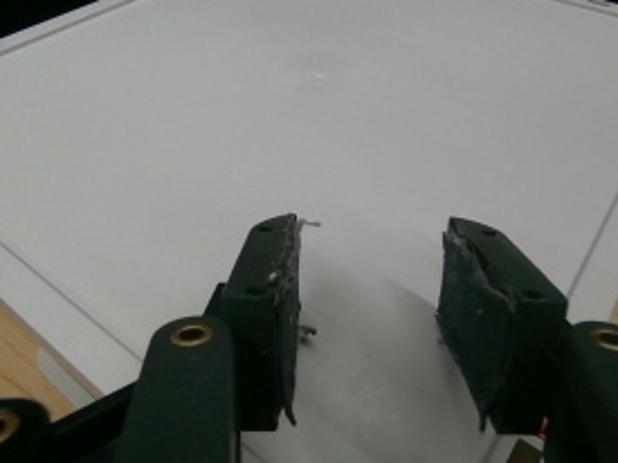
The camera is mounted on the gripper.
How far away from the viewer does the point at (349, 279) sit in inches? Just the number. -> 5.7
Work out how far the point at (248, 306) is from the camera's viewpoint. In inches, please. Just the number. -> 3.0
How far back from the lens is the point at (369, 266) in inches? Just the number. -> 5.9
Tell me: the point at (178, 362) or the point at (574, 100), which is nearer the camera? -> point at (178, 362)
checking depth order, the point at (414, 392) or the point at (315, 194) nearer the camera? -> point at (414, 392)
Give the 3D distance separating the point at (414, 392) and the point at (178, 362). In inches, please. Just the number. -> 2.3
